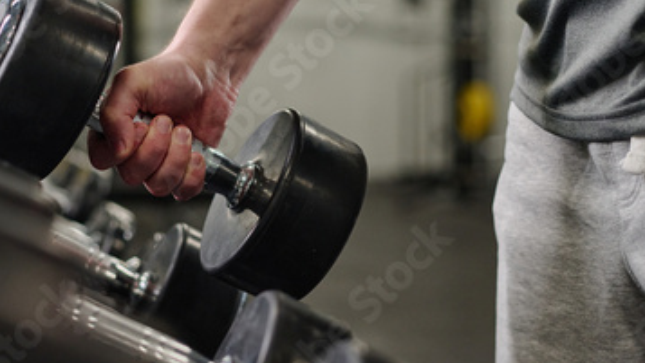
Question: What's the distance to the chrome dumbbell handle near <215, 167> from the camera position (mm)? Number only.
Answer: 1031

Question: Camera-to-rubberized weight plate near <35, 74> range (mm)? Number only.
Answer: 911

Question: How much distance separates the camera from pixel <264, 203> (mm)? Number only.
Answer: 999

Question: I'd like the distance from the camera to the dumbbell near <64, 94>. (in mm) Number only.
Answer: 915

